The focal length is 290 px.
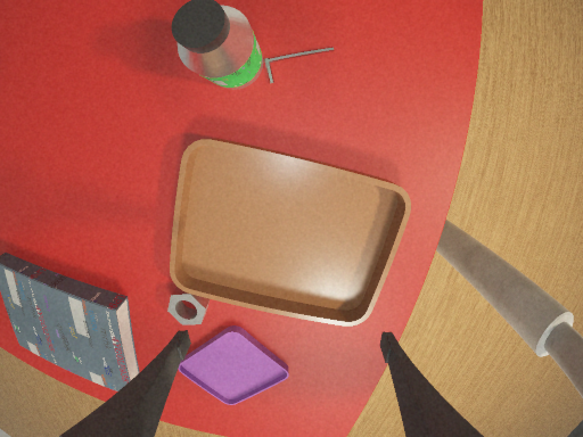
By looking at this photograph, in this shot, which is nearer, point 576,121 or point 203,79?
point 203,79

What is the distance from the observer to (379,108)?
0.783ft

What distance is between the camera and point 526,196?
37.52 inches

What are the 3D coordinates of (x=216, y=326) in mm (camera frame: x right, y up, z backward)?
(-84, -121, -308)

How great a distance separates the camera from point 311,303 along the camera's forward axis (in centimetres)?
29.4

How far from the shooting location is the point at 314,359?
0.32 meters

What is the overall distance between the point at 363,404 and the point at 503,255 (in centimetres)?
106.9

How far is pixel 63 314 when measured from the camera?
10.91 inches

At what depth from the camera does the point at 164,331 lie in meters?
0.31

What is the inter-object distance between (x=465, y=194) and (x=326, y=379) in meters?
0.91

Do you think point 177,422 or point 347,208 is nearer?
point 347,208

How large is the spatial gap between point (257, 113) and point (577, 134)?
60.12 inches

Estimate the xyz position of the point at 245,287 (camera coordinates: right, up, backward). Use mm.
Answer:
(-47, -70, -289)

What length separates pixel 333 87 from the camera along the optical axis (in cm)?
23.4

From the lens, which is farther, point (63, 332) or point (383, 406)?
point (383, 406)

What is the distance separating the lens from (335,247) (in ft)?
0.90

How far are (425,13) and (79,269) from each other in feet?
1.54
